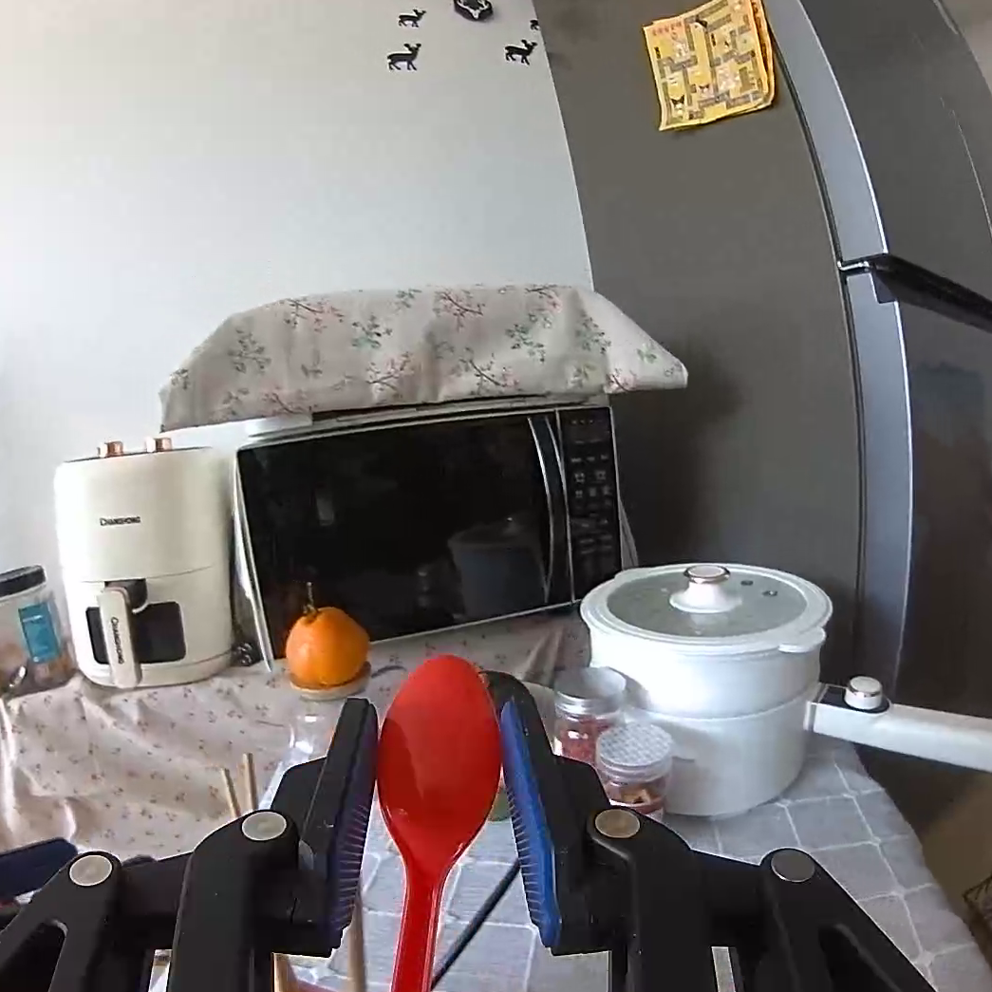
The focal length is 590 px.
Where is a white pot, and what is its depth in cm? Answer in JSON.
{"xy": [715, 649], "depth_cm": 39.9}
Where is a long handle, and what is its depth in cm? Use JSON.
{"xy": [420, 910], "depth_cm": 10.7}
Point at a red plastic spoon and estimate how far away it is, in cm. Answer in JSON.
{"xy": [440, 748], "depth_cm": 11.9}
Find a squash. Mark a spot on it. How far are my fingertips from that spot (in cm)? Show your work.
Where the fingertips would meet: pixel (448, 727), depth ≈ 12.9 cm
Squash: pixel (325, 645), depth ≈ 52.4 cm
Forward = object depth - fingertip depth = 52.4 - 12.9 = 39.5 cm
Right of the fingertips ≈ -10.9 cm
Down from the fingertips ≈ 3.5 cm
Total distance = √(forward² + right² + down²) = √(39.5² + (-10.9)² + 3.5²) = 41.1 cm
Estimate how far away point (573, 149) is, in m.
0.883
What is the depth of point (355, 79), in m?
0.808
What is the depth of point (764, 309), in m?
0.596
